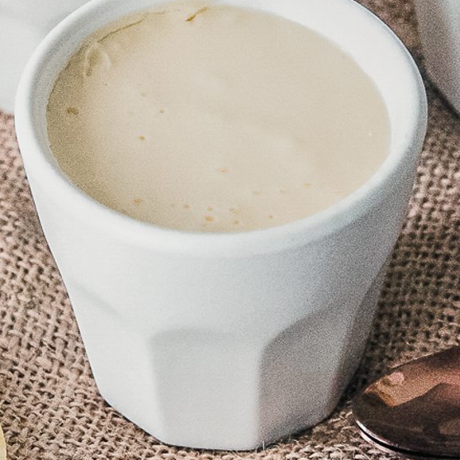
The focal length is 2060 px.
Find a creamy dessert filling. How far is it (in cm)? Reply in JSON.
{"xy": [216, 119], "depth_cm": 40.9}
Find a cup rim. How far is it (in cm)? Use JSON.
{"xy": [189, 236], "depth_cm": 37.8}
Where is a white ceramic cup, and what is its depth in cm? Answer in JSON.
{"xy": [226, 288], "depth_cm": 38.4}
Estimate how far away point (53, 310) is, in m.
0.462
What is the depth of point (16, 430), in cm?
43.6
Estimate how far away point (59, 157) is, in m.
0.402
